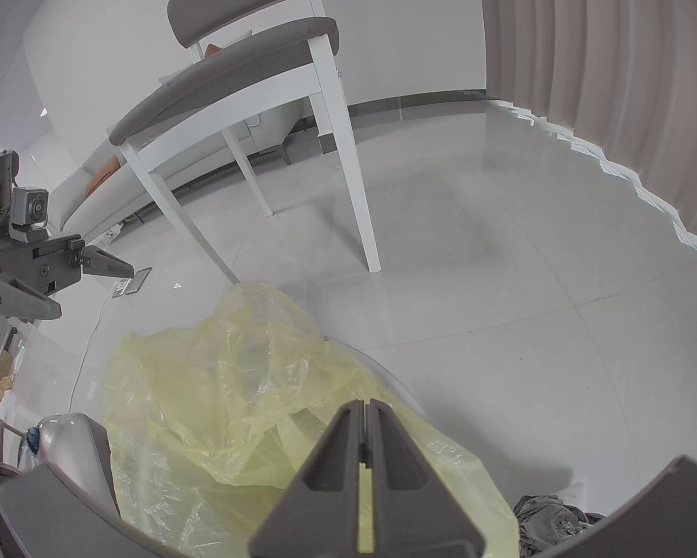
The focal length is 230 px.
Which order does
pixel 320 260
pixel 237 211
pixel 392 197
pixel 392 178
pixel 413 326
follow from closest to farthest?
pixel 413 326 < pixel 320 260 < pixel 392 197 < pixel 392 178 < pixel 237 211

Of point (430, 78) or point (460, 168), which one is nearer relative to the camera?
point (460, 168)

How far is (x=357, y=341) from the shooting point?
0.407 metres

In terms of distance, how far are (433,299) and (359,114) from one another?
1.688 m

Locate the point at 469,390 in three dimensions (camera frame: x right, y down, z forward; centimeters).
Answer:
(18.2, 16.9, 30.1)

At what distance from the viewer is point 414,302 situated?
1.404 ft

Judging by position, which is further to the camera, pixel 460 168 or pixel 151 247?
pixel 151 247

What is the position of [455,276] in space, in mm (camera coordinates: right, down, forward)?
(217, -6, 440)

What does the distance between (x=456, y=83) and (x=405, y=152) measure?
114.1cm

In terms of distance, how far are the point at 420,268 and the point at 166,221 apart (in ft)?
4.786

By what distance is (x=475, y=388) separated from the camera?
29.9 cm

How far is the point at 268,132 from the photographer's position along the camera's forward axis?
946 millimetres

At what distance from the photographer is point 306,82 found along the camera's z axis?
23.9cm

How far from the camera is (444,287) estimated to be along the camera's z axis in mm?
431

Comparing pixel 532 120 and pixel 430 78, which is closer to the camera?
pixel 532 120

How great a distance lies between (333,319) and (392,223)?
0.307 meters

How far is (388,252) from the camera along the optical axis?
0.530 metres

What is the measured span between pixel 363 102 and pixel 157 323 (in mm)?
1802

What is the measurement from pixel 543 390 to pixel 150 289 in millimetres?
1170

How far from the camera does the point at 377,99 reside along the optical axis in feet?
4.693

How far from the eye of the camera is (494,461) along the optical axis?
0.226 meters

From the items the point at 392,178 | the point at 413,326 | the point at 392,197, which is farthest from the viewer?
the point at 392,178

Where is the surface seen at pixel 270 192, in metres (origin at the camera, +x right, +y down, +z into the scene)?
(-0.335, -0.368, 0.934)
